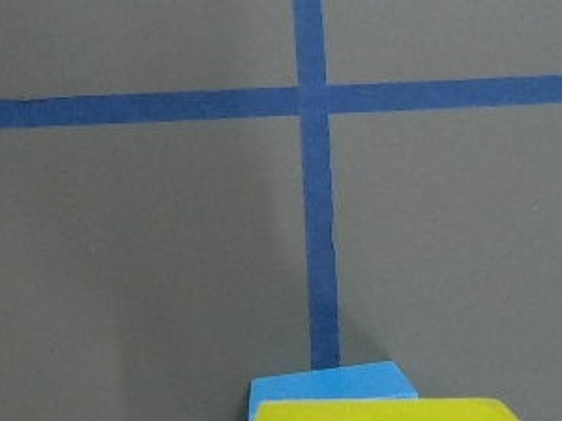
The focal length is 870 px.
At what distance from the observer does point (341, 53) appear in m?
0.296

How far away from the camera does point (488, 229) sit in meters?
0.297

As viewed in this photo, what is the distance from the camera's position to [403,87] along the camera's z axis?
11.66 inches

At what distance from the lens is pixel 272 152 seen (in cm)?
29.6

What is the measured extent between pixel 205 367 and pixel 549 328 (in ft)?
0.386

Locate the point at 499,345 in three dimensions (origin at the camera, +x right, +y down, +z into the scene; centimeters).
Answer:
(7.4, 4.6, 29.9)

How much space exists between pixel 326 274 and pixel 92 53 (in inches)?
4.30

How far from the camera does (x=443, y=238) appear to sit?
0.298 m

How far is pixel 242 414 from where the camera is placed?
299 millimetres

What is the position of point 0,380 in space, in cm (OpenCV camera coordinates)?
(-9.1, 5.5, 29.8)

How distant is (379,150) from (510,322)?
7.4 cm

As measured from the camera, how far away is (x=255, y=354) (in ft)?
0.978

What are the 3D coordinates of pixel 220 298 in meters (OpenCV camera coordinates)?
(-0.020, 0.029, 0.298)

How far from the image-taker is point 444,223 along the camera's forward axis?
297 mm

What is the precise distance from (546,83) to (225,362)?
5.73 inches

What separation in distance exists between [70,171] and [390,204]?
10.9 centimetres

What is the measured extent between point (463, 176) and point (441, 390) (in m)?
0.073

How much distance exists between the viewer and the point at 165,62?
29.5 cm
